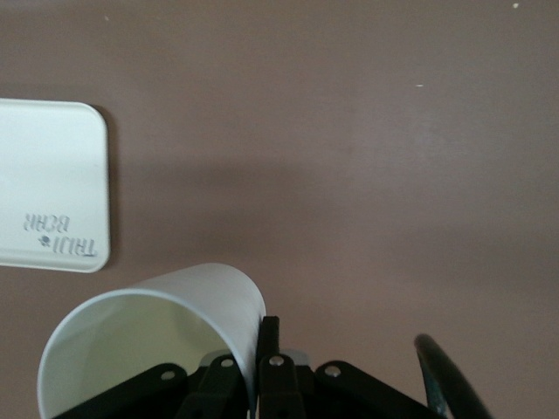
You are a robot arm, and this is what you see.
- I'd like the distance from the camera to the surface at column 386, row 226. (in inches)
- Approximately 16.4 in.
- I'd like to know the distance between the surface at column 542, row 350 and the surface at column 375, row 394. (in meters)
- Approximately 0.460 m.
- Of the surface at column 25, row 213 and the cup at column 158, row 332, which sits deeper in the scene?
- The surface at column 25, row 213.
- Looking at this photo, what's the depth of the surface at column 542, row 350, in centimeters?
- Approximately 42.2 cm.
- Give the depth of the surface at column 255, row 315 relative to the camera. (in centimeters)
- Approximately 15.9 cm.
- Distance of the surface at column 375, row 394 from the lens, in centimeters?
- Approximately 9.7 cm.
